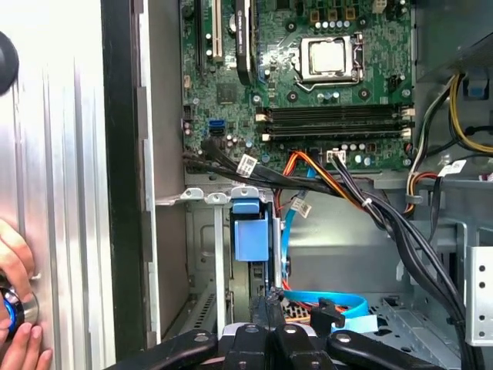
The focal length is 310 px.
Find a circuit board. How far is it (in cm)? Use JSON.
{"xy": [218, 99], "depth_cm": 33.2}
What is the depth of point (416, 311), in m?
0.320
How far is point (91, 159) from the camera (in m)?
0.364
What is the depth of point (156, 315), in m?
0.190
